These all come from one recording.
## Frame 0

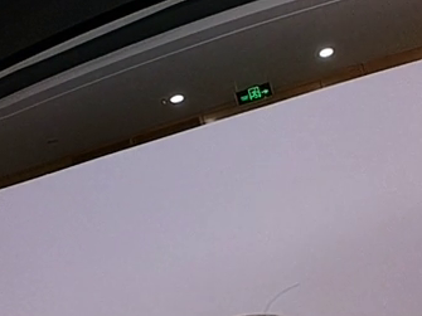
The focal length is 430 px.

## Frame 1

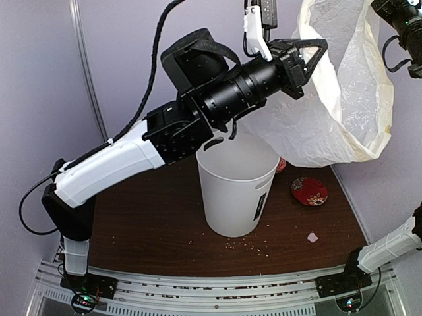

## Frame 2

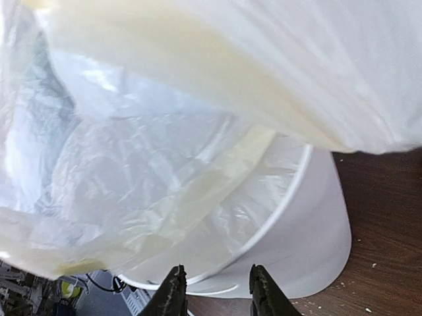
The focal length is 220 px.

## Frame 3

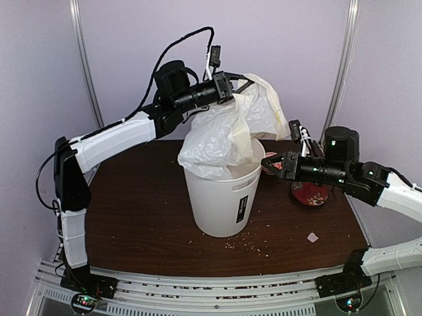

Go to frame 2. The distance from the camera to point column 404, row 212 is 0.25 m.
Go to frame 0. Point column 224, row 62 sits 3.17 m from the camera.
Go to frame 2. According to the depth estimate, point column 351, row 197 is 0.33 m from the camera.
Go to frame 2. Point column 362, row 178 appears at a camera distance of 0.33 m.
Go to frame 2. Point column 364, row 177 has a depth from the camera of 0.33 m.
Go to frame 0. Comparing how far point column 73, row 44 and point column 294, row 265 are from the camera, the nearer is point column 294, row 265.
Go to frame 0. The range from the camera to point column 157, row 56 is 2.87 m.
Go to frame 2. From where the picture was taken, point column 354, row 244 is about 0.29 m away.
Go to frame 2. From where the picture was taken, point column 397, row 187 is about 0.28 m away.
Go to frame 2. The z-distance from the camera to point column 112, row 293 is 0.57 m.
